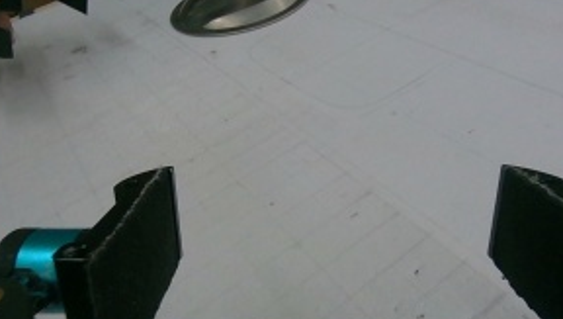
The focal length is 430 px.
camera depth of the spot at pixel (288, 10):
15.8 in
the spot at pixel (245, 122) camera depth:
11.2 in
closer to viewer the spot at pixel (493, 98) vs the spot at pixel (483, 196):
The spot at pixel (483, 196)
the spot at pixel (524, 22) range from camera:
12.3 in
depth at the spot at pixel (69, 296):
2.5 in
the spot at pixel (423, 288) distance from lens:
6.7 in
